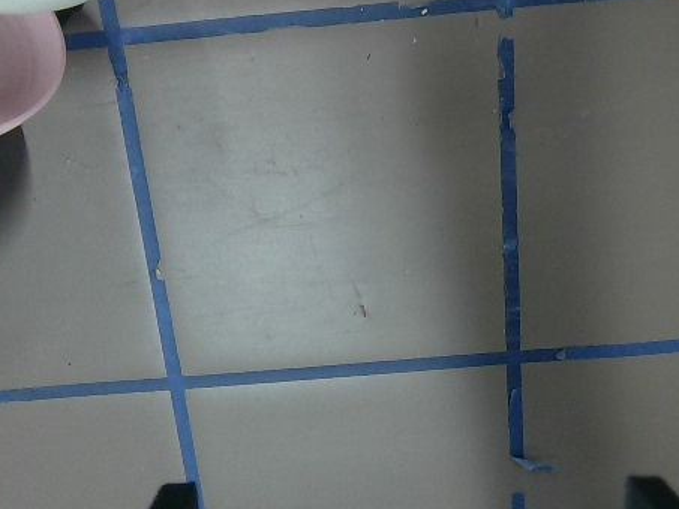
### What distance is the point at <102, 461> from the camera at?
About 524mm.

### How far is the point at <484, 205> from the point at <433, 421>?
About 164mm.

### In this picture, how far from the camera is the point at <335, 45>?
About 425mm.

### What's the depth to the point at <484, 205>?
About 453mm.

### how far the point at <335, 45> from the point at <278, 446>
About 289mm.

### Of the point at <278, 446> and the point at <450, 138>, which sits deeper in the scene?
The point at <278, 446>.

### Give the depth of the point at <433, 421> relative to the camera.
About 504mm.

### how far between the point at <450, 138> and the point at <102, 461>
About 348mm.

